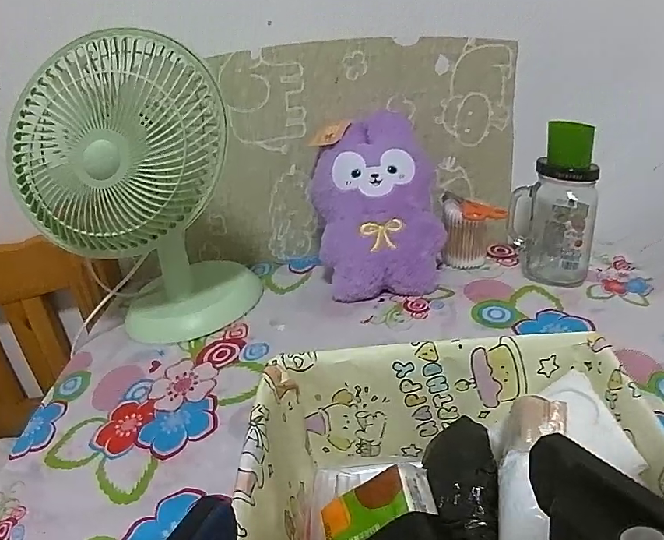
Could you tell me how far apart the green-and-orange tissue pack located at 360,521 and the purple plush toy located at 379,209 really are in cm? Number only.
35.5
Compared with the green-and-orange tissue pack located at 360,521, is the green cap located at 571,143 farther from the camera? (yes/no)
Yes.
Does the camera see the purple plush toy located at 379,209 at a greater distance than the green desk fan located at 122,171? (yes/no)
Yes.
